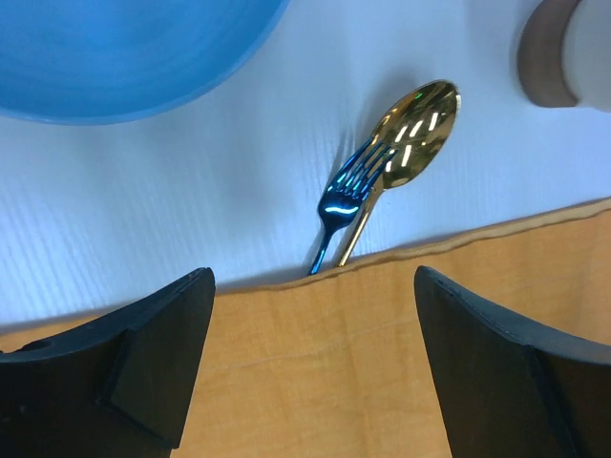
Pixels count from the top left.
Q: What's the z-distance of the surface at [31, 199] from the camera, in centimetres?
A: 17.5 centimetres
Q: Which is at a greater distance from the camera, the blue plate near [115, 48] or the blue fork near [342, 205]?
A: the blue fork
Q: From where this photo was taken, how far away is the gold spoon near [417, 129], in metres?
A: 0.199 metres
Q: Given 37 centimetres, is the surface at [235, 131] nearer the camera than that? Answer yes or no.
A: yes
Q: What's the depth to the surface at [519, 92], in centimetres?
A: 23.1 centimetres
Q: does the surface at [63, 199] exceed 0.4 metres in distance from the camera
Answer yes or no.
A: no
